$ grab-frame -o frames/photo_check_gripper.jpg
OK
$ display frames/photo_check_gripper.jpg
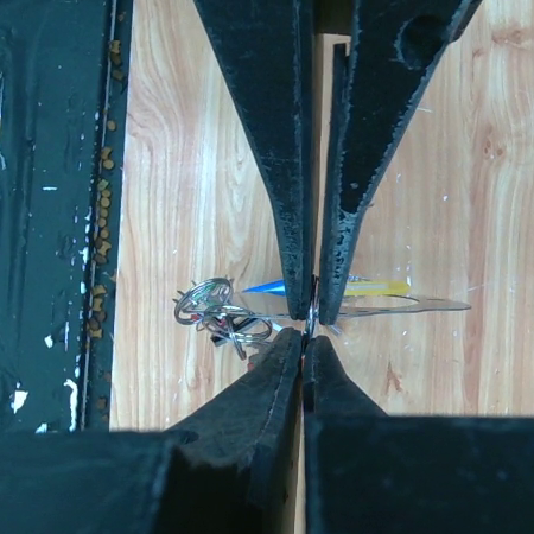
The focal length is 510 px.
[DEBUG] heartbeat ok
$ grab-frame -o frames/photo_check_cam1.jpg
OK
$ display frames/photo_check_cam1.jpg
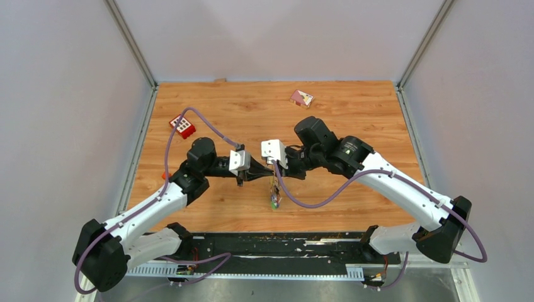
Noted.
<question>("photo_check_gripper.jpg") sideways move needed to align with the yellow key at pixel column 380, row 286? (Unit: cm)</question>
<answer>Right 4.7 cm</answer>
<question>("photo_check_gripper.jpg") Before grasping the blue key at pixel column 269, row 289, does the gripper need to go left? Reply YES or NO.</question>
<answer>YES</answer>
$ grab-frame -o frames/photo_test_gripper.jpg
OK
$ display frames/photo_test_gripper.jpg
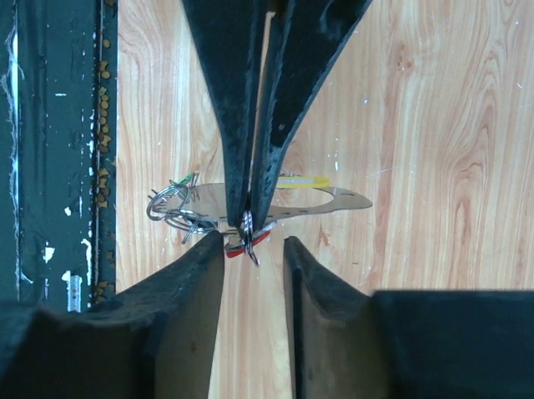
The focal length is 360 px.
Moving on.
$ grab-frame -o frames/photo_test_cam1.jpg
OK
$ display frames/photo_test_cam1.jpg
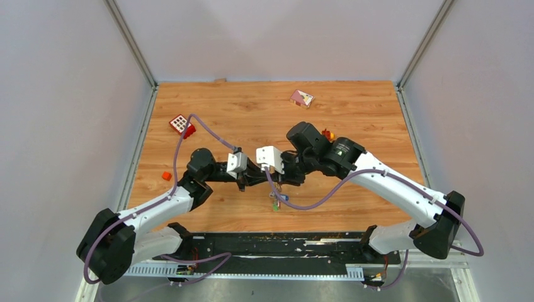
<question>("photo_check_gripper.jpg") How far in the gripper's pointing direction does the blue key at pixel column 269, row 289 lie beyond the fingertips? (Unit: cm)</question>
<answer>Around 15.0 cm</answer>
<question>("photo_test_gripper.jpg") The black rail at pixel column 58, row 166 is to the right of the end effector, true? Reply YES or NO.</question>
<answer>NO</answer>
